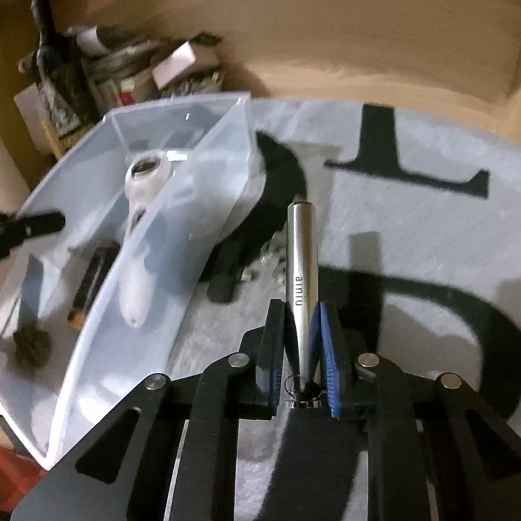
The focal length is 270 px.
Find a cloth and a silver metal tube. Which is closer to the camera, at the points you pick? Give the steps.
Cloth: at (442, 258), depth ≈ 17.3 cm
Silver metal tube: at (302, 256), depth ≈ 12.1 cm
Compare the depths: 12.1 < 17.3
Closer: silver metal tube
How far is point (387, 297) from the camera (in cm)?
15.8
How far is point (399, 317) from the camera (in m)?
0.149
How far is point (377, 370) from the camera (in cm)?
7.2
